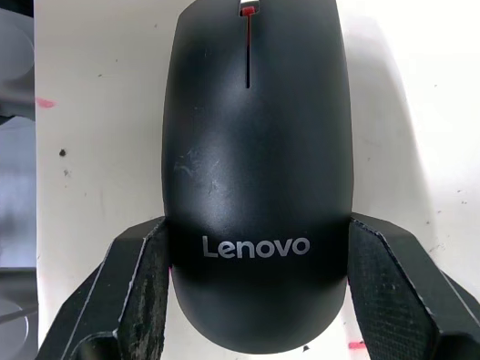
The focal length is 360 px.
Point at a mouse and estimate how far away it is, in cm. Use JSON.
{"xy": [257, 169], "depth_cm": 8.5}
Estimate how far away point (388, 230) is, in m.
0.08
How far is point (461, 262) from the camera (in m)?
0.13
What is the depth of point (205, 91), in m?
0.09
